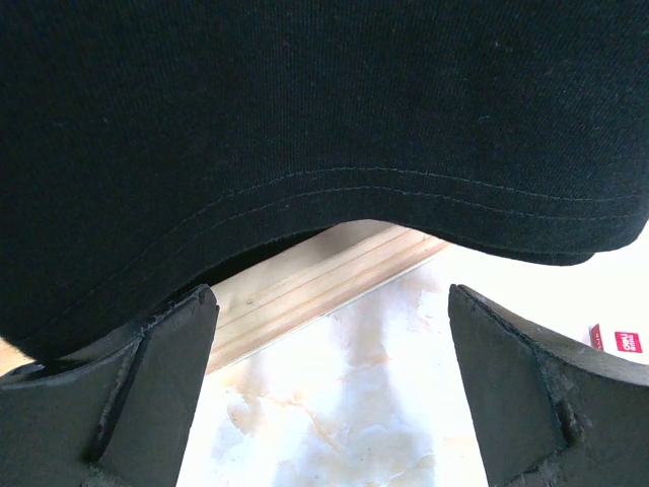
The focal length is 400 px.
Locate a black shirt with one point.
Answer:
[304, 122]

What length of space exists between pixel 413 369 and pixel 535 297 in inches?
3.21

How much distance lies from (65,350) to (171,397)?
0.113ft

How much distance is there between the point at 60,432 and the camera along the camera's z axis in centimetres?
6.6

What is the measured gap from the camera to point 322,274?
0.20m

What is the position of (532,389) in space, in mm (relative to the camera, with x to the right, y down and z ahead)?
(44, 31, 85)

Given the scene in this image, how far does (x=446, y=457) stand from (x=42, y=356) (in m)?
0.17

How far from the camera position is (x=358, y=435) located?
0.628ft

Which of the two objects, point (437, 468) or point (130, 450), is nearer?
point (130, 450)

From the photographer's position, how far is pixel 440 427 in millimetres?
188

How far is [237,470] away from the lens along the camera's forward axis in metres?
0.19

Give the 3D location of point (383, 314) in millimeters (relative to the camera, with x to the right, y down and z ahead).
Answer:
(31, 40, 227)

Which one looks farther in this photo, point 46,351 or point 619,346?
point 619,346

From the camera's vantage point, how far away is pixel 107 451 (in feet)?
0.26

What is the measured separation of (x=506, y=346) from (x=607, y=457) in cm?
3.5

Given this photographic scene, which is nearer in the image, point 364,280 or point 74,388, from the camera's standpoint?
point 74,388

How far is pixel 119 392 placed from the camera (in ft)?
0.27

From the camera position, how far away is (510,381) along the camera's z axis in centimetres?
9.6
